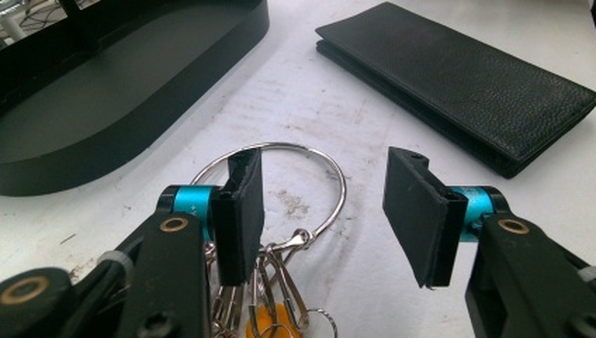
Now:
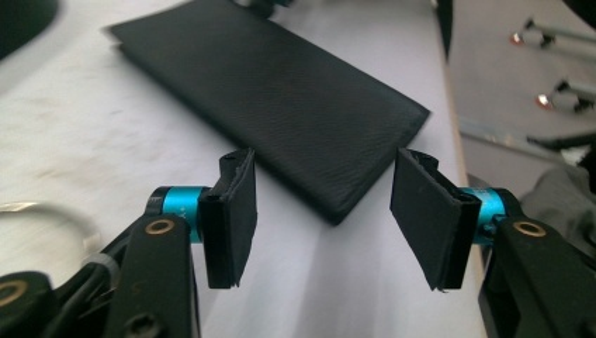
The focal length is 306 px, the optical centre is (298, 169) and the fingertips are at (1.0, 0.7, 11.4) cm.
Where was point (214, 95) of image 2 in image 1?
[403, 77]
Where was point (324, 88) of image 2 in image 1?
[494, 73]
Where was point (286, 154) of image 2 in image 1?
[468, 120]
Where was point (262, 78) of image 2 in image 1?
[439, 65]
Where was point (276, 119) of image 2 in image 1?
[456, 95]
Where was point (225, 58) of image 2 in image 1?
[407, 50]
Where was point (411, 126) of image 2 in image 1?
[579, 105]
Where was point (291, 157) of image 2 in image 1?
[473, 122]
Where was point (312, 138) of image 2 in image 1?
[489, 110]
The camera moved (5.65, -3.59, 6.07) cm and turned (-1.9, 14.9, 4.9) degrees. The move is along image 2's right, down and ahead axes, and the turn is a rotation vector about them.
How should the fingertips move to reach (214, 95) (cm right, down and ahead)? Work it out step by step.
Match in image 1: (403, 77)
Lens distortion: small
Without the rotation = (403, 77) rotated by (1.9, -14.9, -4.9) degrees = (312, 66)
Parallax in x = 312 − 214 = 98 px
Pixels from centre = 312 − 298 = 14 px
Depth = (focal length × move right − pixels from centre × move ahead) / parallax = (306 × 5.65 − 14 × 6.07) / 98 = (1728.9 − 84.98) / 98 = 1643.92 / 98 = 16.8 cm
Right of the camera = (x − centre x) × depth / focal length = (214 − 298) × 16.8 / 306 = -4.6 cm
Down from the camera = (y − centre y) × depth / focal length = (95 − 169) × 16.8 / 306 = -4.1 cm
From the fingertips = (right, down, depth) − fingertips = (-4.6, -4.1, 16.8) − (1.0, 0.7, 11.4) = (-5.6, -4.8, 5.4) cm
Is that point where the fingertips would close? no
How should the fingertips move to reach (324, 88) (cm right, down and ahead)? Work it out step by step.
Match in image 1: (494, 73)
Lens distortion: small
Without the rotation = (494, 73) rotated by (1.9, -14.9, -4.9) degrees = (389, 62)
Parallax in x = 389 − 324 = 65 px
Pixels from centre = 389 − 298 = 91 px
Depth = (focal length × move right − pixels from centre × move ahead) / parallax = (306 × 5.65 − 91 × 6.07) / 65 = (1728.9 − 552.37) / 65 = 1176.53 / 65 = 18.1 cm
Right of the camera = (x − centre x) × depth / focal length = (324 − 298) × 18.1 / 306 = 1.5 cm
Down from the camera = (y − centre y) × depth / focal length = (88 − 169) × 18.1 / 306 = -4.8 cm
From the fingertips = (right, down, depth) − fingertips = (1.5, -4.8, 18.1) − (1.0, 0.7, 11.4) = (0.5, -5.5, 6.7) cm
Is that point where the fingertips would close? no
